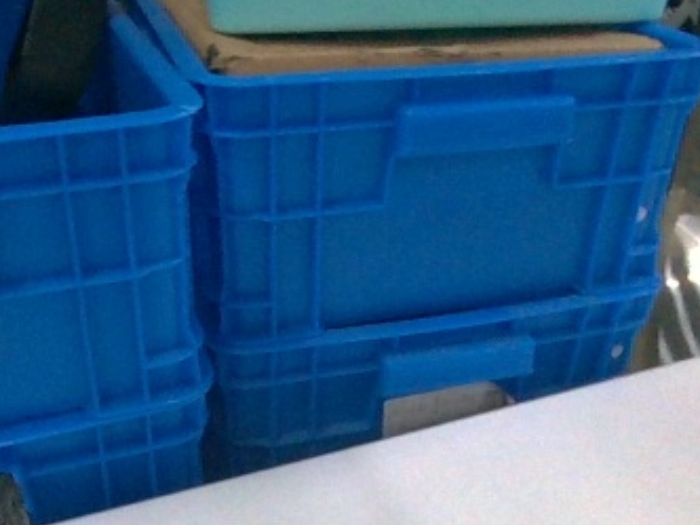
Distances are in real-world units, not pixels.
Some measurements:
**Question:** Give an estimate of the distance between the spot at pixel (355, 89) and the spot at pixel (264, 302).
**Answer:** 5.1 inches

**Question:** camera to the spot at pixel (355, 89) distance pls
**Answer:** 17.6 inches

**Question:** Relative to the camera, is the spot at pixel (532, 98) nearer than the spot at pixel (169, 190)? (yes/no)
**Answer:** no

**Question:** Give me the range from the camera to the spot at pixel (15, 228).
**Answer:** 14.7 inches

